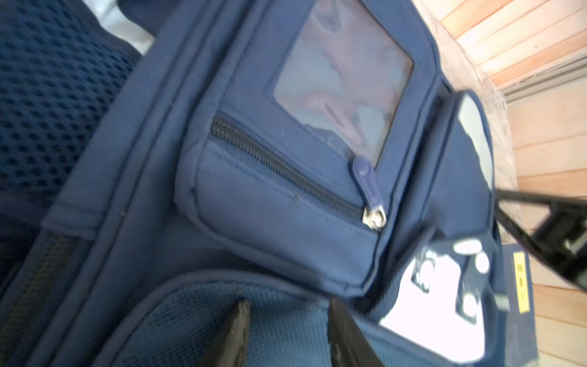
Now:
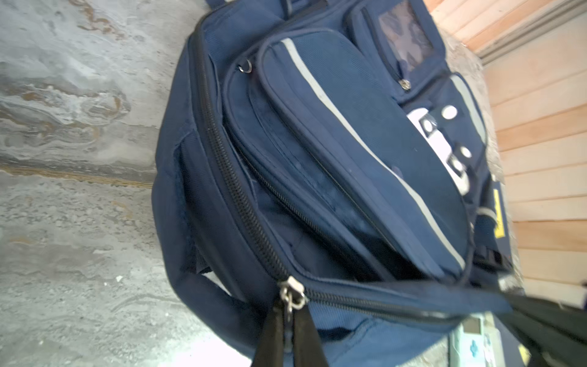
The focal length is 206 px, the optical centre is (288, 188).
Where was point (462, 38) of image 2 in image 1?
[488, 70]
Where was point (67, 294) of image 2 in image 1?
out of view
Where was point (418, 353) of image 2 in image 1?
out of view
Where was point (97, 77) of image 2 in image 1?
out of view
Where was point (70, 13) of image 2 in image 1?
out of view
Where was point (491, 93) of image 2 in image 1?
[512, 134]
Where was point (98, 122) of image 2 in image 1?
out of view
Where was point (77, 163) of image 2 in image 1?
out of view
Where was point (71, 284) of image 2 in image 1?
out of view
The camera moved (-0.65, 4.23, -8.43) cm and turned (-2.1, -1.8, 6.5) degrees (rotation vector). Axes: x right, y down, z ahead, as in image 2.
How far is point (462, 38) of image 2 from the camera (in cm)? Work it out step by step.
Same point in image 1: (488, 70)
Lens distortion: small, but non-square pixels can throw off triangulation
Depth by eye ≈ 55.4 cm
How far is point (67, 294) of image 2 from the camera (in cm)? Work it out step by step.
Same point in image 1: out of view, so can't triangulate
Depth by eye ≈ 13.2 cm
